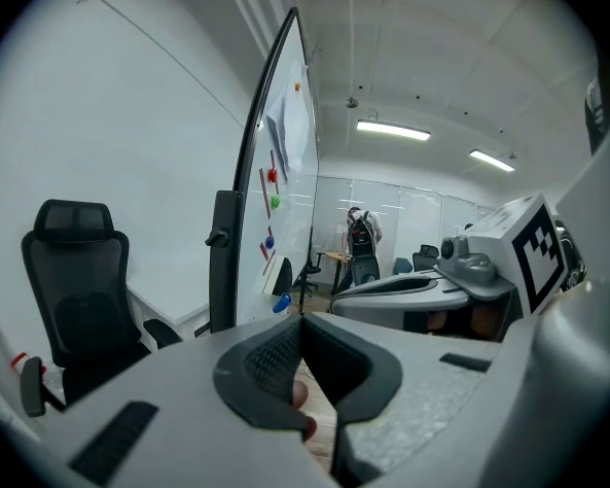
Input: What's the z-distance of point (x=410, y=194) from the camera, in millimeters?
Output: 3027 millimeters
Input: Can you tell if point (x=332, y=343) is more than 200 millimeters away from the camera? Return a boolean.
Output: False
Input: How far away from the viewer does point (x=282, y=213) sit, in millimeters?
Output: 407 millimeters
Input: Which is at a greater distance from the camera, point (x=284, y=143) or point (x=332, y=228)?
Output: Point (x=332, y=228)
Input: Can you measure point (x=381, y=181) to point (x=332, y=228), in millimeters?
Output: 1509 millimeters
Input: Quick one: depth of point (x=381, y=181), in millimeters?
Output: 3110 millimeters
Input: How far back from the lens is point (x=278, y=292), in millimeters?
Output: 345 millimeters
